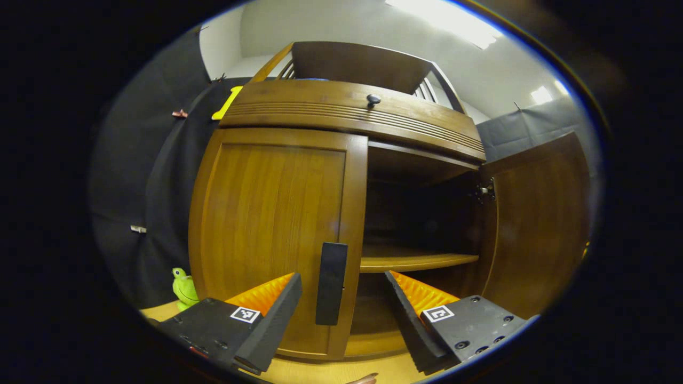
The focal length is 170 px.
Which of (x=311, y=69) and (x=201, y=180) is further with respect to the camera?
(x=311, y=69)

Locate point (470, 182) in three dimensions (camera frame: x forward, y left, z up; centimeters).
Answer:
(30.6, -29.7, 3.3)

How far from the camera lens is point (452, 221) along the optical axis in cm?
36.7

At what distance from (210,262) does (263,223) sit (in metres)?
0.125

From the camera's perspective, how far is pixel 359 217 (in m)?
0.230

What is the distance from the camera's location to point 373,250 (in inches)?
15.54

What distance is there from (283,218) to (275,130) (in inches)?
6.09

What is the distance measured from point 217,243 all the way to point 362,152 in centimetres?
27.3

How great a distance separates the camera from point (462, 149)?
261mm

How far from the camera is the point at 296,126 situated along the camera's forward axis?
24.9cm

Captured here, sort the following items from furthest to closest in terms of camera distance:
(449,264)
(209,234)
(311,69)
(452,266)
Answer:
(311,69), (452,266), (449,264), (209,234)

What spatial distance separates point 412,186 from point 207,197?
0.616 meters

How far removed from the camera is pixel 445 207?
0.411 metres

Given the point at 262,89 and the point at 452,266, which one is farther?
the point at 452,266

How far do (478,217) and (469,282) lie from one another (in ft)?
0.531

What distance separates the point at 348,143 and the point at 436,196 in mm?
370

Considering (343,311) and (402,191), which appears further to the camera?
(402,191)

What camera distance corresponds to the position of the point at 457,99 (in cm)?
33.0

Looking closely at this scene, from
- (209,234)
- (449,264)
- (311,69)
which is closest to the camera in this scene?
(209,234)

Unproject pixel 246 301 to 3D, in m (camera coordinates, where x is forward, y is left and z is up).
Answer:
(0.083, 0.065, -0.084)

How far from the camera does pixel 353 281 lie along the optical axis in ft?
0.698

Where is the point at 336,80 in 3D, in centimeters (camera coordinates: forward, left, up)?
(61.9, 1.7, 60.5)

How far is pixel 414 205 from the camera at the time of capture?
620 mm
